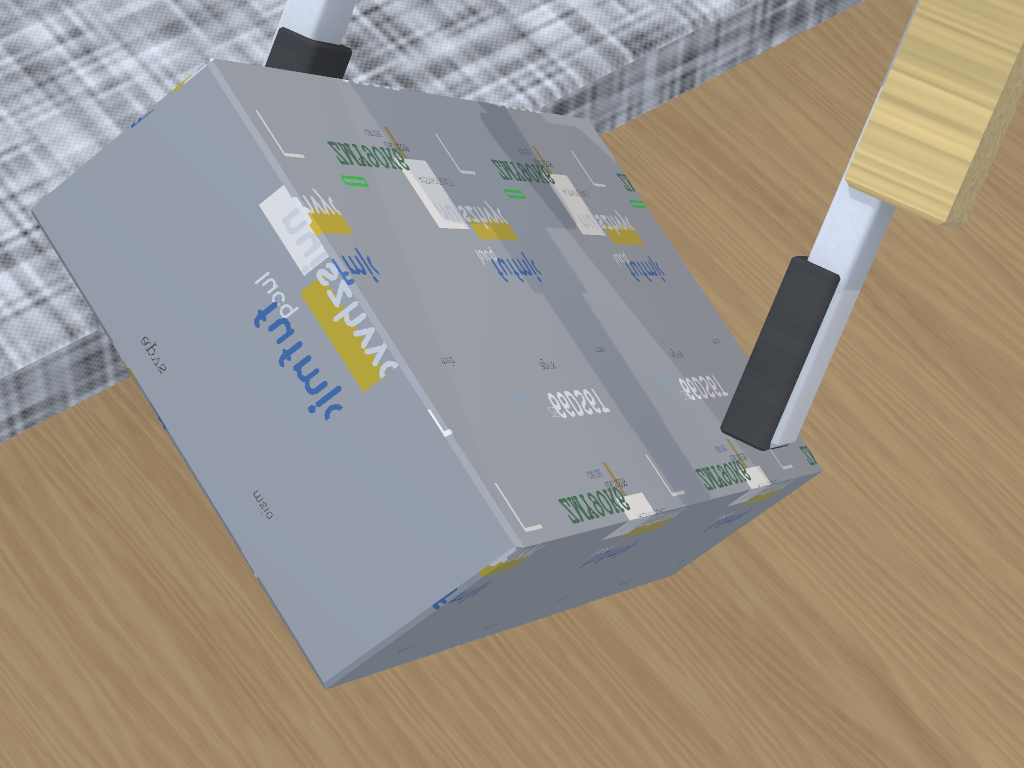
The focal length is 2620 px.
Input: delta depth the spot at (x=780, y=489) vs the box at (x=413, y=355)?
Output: 4.7 inches
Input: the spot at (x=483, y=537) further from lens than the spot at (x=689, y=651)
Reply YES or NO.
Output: NO
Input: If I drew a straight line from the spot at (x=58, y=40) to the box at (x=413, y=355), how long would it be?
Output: 17.4 inches
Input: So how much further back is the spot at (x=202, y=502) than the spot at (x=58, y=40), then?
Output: 26.3 inches
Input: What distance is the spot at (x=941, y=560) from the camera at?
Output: 56.5 inches
